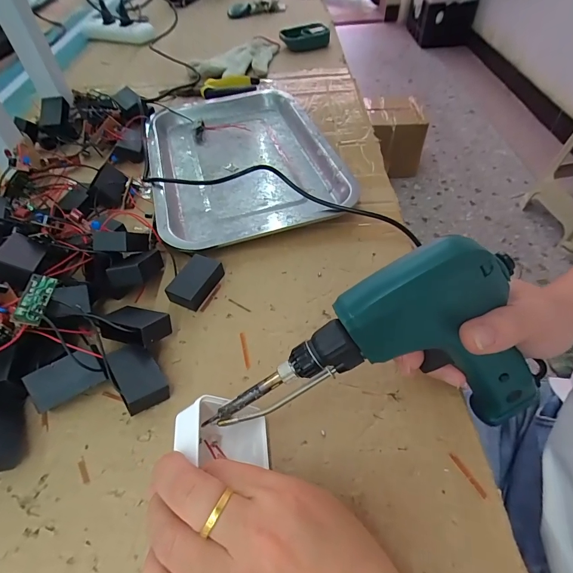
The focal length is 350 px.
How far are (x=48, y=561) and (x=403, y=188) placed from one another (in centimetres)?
186.3

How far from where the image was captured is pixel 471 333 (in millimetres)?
185

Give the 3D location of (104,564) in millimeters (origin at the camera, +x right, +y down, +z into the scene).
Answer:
(-104, 158, 200)

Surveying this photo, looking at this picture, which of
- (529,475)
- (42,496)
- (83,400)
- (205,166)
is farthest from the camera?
(205,166)

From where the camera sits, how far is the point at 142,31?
78.0cm

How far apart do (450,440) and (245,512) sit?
15.0 cm

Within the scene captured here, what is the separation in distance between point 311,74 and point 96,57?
45.4 cm

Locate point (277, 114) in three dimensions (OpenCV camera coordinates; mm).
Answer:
(-13, -255, 521)

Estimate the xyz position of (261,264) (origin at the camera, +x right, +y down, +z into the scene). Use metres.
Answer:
(-0.024, -0.021, 0.337)

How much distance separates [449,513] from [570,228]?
158.0 cm

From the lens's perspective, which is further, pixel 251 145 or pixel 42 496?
pixel 251 145

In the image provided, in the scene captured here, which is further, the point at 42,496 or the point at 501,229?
the point at 501,229

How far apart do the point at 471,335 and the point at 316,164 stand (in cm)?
30.0

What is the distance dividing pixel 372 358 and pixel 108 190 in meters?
0.34

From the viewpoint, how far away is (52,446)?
24.2 centimetres

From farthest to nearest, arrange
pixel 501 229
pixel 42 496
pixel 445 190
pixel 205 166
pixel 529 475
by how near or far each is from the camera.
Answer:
1. pixel 445 190
2. pixel 501 229
3. pixel 205 166
4. pixel 529 475
5. pixel 42 496

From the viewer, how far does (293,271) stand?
0.33m

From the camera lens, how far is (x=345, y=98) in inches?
22.07

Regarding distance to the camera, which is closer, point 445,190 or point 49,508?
point 49,508

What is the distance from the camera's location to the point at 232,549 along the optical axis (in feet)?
0.46

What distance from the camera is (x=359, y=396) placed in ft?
0.83

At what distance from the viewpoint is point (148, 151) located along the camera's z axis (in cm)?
44.2

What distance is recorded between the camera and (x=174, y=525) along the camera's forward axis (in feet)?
0.48
